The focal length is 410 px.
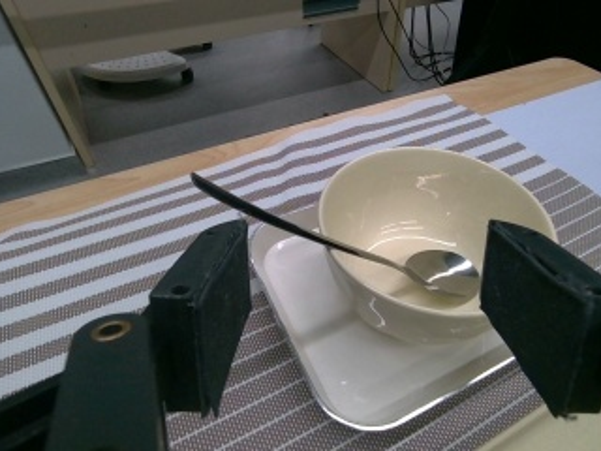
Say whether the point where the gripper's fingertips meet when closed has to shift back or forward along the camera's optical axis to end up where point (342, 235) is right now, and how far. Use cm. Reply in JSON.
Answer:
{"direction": "forward", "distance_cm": 12.0}

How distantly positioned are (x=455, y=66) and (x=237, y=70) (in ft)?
2.975

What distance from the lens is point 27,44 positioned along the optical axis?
42.01 inches

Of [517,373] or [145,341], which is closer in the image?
[145,341]

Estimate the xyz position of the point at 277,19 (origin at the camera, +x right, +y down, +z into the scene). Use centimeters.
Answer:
(-7.3, -66.2, 131.3)

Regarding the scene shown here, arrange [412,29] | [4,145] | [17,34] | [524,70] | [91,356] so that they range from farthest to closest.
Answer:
1. [412,29]
2. [4,145]
3. [17,34]
4. [524,70]
5. [91,356]

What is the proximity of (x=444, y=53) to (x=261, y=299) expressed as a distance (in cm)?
177.6

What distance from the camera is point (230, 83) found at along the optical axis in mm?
1711

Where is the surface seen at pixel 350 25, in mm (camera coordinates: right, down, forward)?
(215, -853, 1722)

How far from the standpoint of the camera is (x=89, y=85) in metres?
1.711

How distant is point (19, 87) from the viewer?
1.099m

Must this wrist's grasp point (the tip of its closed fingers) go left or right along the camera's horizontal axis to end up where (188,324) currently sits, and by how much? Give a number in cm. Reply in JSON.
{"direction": "left", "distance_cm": 3.5}

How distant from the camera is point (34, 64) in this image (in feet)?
3.603

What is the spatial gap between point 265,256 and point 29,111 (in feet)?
3.834

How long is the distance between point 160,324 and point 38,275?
0.251m

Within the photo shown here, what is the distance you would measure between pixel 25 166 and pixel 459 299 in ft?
4.582

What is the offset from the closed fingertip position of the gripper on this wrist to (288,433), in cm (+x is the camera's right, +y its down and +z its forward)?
(-2.2, 9.4, 8.6)

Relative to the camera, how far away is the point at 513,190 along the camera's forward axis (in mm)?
223

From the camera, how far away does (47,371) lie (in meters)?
0.227

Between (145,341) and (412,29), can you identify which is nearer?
(145,341)

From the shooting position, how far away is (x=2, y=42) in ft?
3.358

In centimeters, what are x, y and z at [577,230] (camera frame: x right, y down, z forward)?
(20.5, 0.4, 28.8)

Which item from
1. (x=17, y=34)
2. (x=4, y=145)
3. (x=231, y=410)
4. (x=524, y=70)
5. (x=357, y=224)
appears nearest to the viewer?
(x=231, y=410)

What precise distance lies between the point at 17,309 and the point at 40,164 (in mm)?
1216

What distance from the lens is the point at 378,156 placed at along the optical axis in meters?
0.244

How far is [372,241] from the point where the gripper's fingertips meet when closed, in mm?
145

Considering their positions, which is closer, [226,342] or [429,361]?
[226,342]
